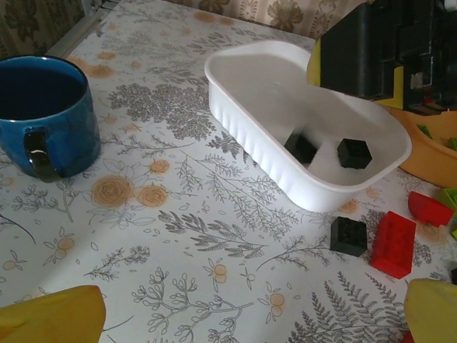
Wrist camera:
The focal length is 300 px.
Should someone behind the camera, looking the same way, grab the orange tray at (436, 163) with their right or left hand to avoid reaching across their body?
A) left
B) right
B) right

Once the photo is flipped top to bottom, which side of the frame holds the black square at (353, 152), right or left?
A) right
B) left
A) right

